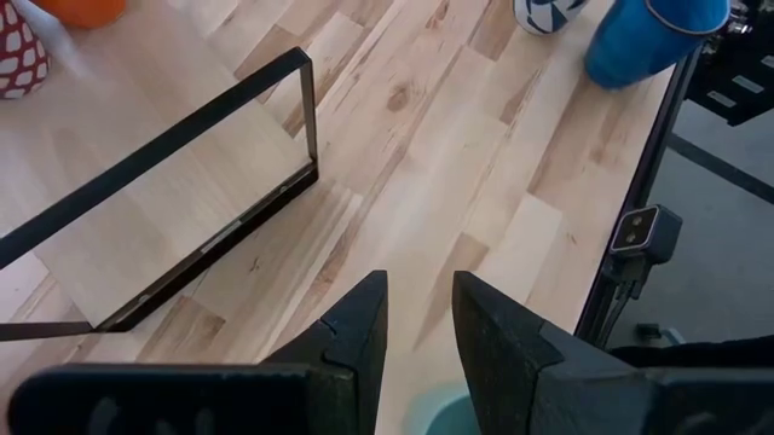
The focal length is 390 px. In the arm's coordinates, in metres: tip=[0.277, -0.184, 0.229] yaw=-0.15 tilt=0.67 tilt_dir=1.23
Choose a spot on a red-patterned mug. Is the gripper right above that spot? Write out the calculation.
Red-patterned mug: pixel (26, 65)
Where the gripper would land: (362, 327)
Error right in the image ≈ -0.262 m
Error up in the image ≈ 0.186 m
Image right, in the arm's axes = (cos(yaw), sin(yaw)) = (cos(-0.15), sin(-0.15)) = (0.989, -0.149)
Image up, in the arm's axes = (-sin(yaw), cos(yaw)) = (0.149, 0.989)
Move = error right * image right + error up * image up = -0.262 * (0.989, -0.149) + 0.186 * (0.149, 0.989) = (-0.231, 0.223) m
Goal = tip + move = (0.277, -0.184) + (-0.231, 0.223) = (0.046, 0.039) m
Distance to move = sqrt((-0.231)^2 + 0.223^2) = 0.321 m
Lined up (within 0.02 m)? 0.321 >= 0.02, so no
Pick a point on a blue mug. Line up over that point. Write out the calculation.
Blue mug: pixel (651, 30)
Where the gripper would land: (362, 327)
Error right in the image ≈ 0.244 m
Error up in the image ≈ 0.249 m
Image right, in the arm's axes = (cos(yaw), sin(yaw)) = (cos(-0.15), sin(-0.15)) = (0.989, -0.149)
Image up, in the arm's axes = (-sin(yaw), cos(yaw)) = (0.149, 0.989)
Move = error right * image right + error up * image up = 0.244 * (0.989, -0.149) + 0.249 * (0.149, 0.989) = (0.278, 0.210) m
Goal = tip + move = (0.277, -0.184) + (0.278, 0.210) = (0.555, 0.026) m
Distance to move = sqrt(0.278^2 + 0.210^2) = 0.348 m
Lined up before moving (within 0.02 m)? 0.348 >= 0.02, so no
